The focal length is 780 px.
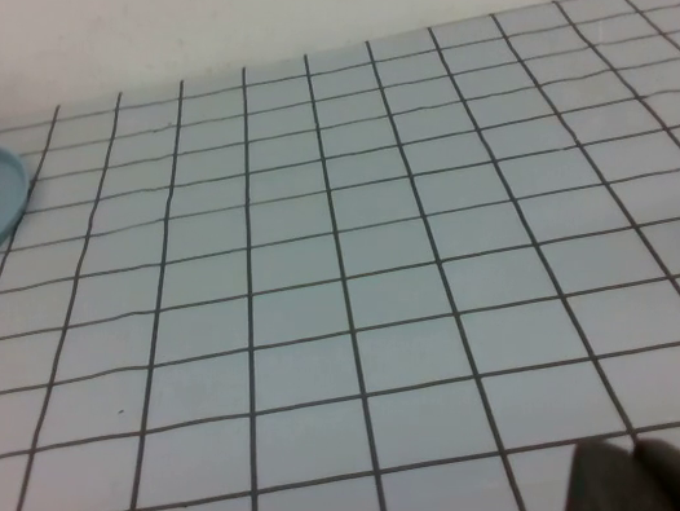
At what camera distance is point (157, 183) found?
1.450 feet

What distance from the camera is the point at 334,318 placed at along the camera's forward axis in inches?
13.46

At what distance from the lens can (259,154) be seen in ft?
1.49

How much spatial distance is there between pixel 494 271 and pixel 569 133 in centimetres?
11.9

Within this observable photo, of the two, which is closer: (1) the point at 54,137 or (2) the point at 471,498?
(2) the point at 471,498

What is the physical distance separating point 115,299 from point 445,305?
0.15m

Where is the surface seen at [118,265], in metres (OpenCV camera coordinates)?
(-0.111, 0.005, 0.388)

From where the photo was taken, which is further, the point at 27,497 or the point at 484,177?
the point at 484,177

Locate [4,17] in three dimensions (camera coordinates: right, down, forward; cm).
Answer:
(-21.2, -15.0, 49.4)

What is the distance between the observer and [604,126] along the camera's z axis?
0.43 meters

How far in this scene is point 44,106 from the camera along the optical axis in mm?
530

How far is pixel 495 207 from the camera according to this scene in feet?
1.28

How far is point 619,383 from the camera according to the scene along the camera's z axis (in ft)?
0.98

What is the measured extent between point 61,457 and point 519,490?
172 mm

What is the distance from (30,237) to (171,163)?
0.296 feet

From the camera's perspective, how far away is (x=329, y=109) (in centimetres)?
48.4

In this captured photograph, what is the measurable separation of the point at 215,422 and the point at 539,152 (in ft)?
0.75

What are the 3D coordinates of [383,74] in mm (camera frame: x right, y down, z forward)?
(28, -116, 509)

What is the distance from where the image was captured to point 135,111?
1.676 ft

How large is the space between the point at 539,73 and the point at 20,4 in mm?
325

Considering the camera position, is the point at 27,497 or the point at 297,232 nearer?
the point at 27,497
